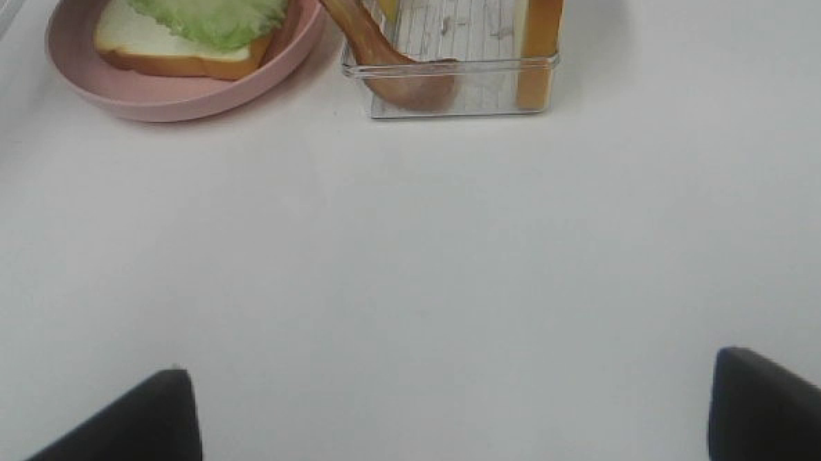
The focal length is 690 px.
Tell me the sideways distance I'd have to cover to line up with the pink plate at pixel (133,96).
Roughly 208 millimetres left.
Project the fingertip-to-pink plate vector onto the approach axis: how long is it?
About 390 millimetres along the axis.
